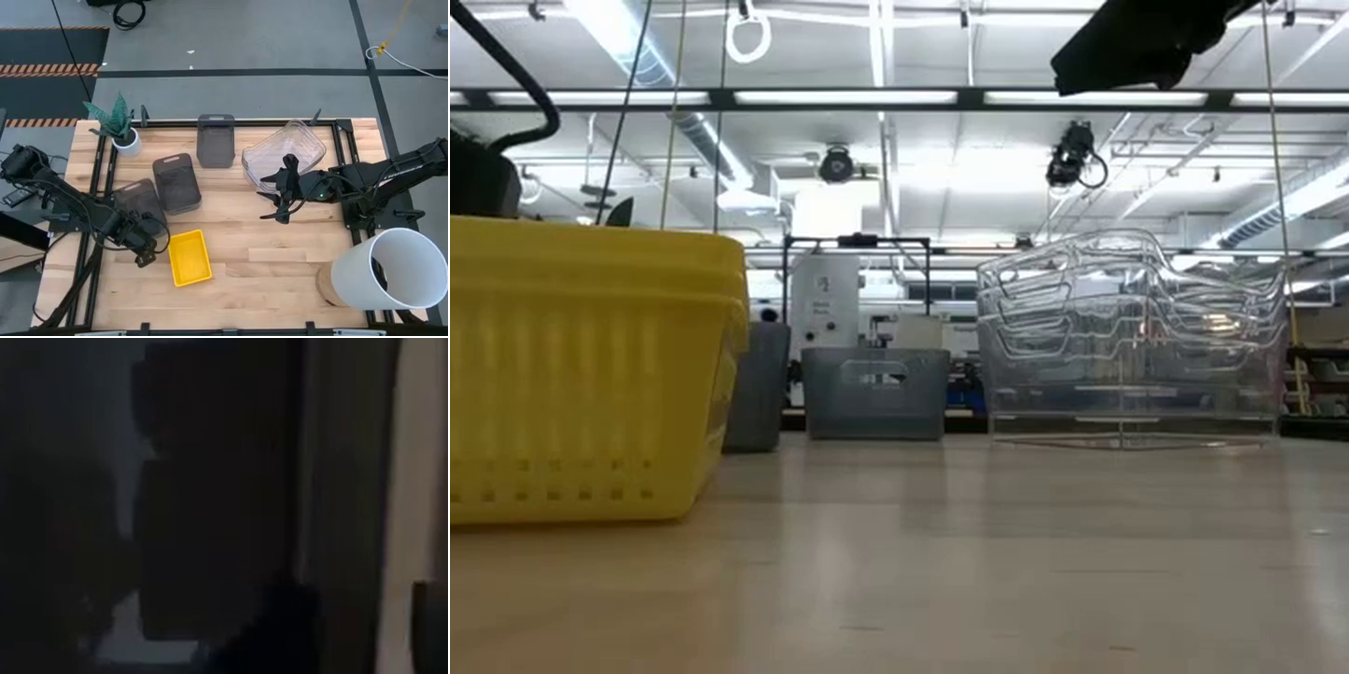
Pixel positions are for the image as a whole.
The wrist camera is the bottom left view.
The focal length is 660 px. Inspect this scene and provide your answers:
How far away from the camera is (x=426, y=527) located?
127 mm

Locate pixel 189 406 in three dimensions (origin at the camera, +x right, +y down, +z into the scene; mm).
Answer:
(-6, -19, 126)

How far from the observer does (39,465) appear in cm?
12.9

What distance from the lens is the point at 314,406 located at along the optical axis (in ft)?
0.412

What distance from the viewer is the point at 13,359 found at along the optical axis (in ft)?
0.413

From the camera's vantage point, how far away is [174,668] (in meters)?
0.133

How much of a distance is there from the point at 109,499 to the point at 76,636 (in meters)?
0.027

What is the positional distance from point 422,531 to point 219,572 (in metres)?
0.040

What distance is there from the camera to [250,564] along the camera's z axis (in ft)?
0.425

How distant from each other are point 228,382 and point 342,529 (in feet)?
0.117

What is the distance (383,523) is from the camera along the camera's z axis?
0.416ft

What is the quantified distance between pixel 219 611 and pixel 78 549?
2.9cm

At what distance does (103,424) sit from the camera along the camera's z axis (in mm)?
127

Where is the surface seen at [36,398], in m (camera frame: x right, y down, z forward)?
(-0.034, -0.020, 0.127)
